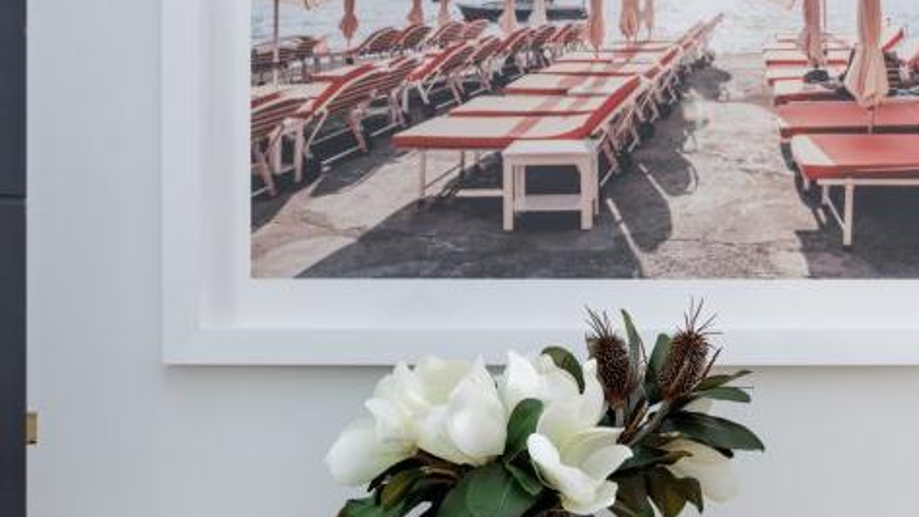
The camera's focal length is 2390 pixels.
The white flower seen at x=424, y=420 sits 2325 millimetres from the camera.
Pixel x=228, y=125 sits 2688 millimetres from the camera.
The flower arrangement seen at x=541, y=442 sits 2269 millimetres from the camera.
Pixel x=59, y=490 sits 2694 millimetres from the camera.
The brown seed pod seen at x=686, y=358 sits 2388 millimetres from the camera.
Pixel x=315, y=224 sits 2707 millimetres from the camera.
